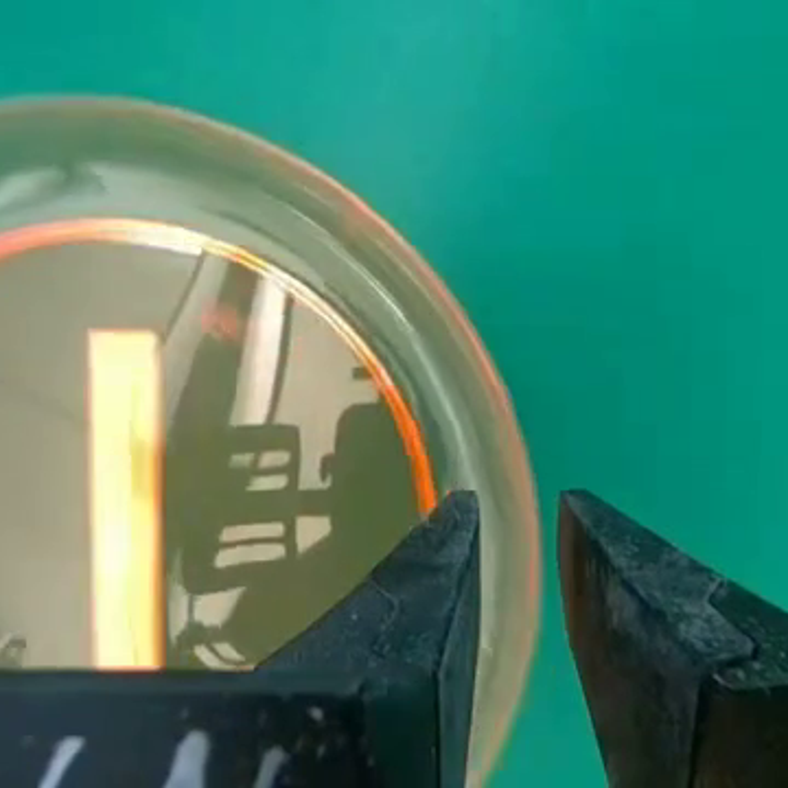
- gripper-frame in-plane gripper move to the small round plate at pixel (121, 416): 76 millimeters left, 4 millimeters up
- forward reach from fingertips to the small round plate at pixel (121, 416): 34 millimeters
